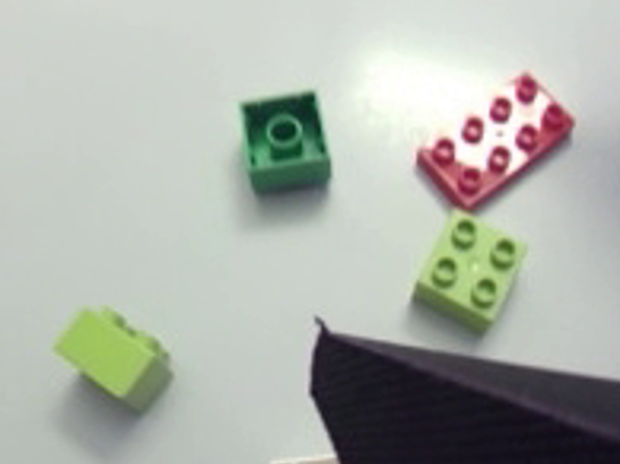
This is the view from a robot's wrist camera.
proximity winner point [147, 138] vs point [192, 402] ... point [192, 402]
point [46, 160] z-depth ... 29.6 centimetres
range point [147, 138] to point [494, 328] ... 16.1 centimetres
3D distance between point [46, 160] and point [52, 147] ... 0.7 centimetres
